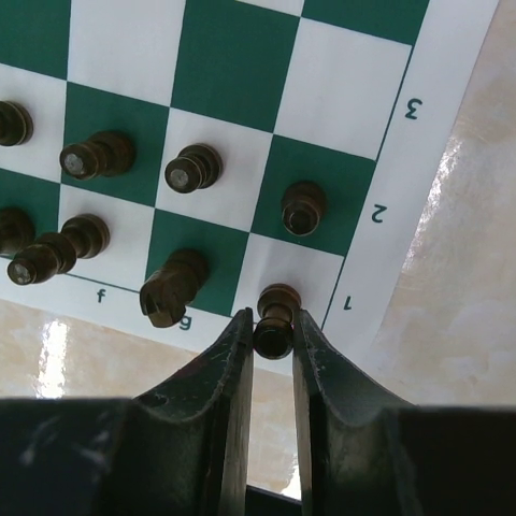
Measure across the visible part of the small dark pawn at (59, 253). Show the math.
Real size ~ 1.4 cm
Edges: (48, 233), (68, 270)
Apparent size = sqrt((68 - 48)**2 + (270 - 233)**2) = 42 px
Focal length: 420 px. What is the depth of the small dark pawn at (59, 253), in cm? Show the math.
Distance = focal length * real size / apparent size = 420 * 1.4 / 42 = 14.0 cm
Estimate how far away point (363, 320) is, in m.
0.169
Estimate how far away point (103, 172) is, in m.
0.140
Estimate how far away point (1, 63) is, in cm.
14.5
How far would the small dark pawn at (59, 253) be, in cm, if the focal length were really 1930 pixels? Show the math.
Distance = focal length * real size / apparent size = 1930 * 1.4 / 42 = 64.3 cm
